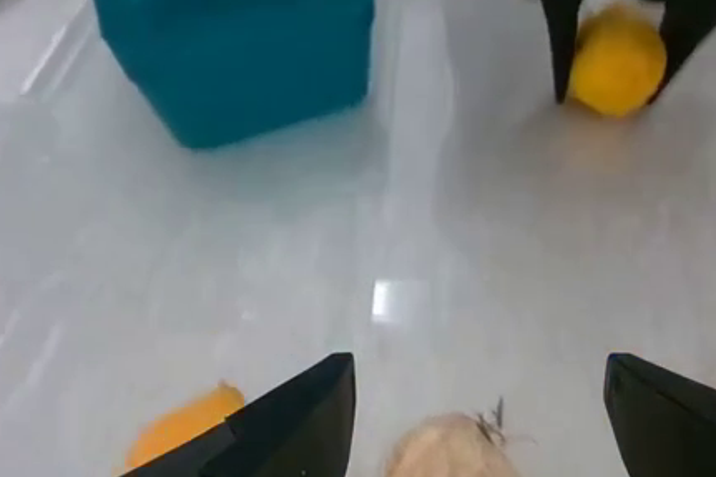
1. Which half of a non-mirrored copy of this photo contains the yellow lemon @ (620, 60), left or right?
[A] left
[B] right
B
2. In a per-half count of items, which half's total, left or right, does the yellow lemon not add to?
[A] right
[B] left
B
